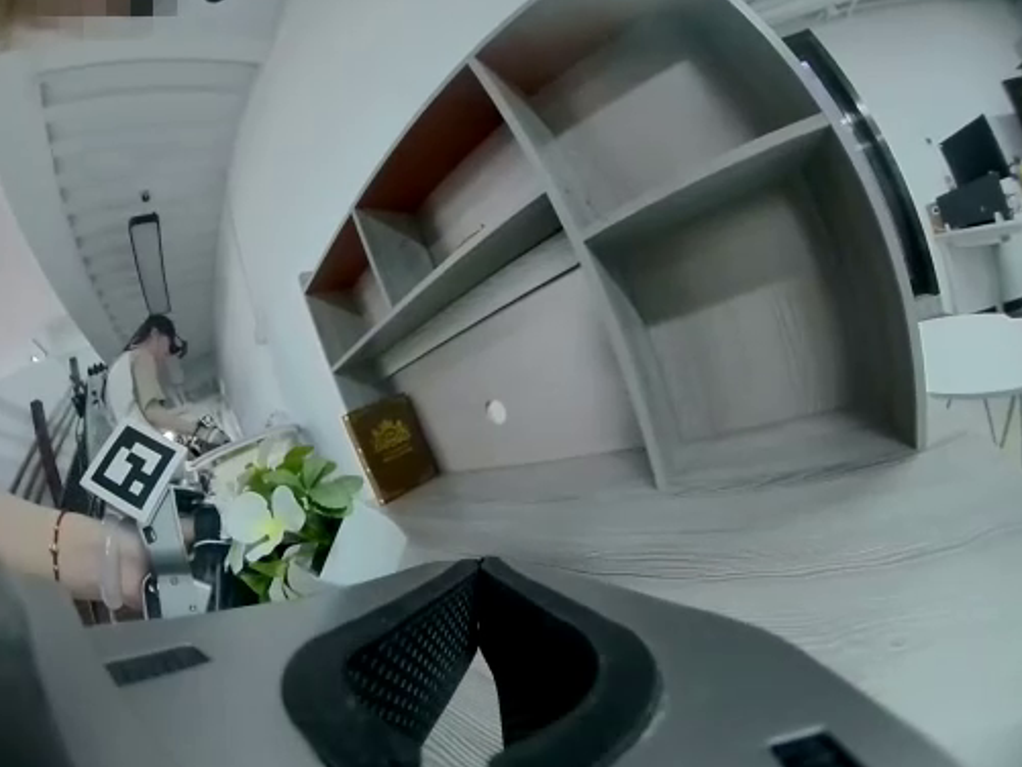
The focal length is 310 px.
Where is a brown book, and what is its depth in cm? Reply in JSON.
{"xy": [384, 429], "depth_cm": 68.6}
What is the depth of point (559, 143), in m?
0.34
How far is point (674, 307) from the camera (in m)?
0.33
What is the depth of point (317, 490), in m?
0.20
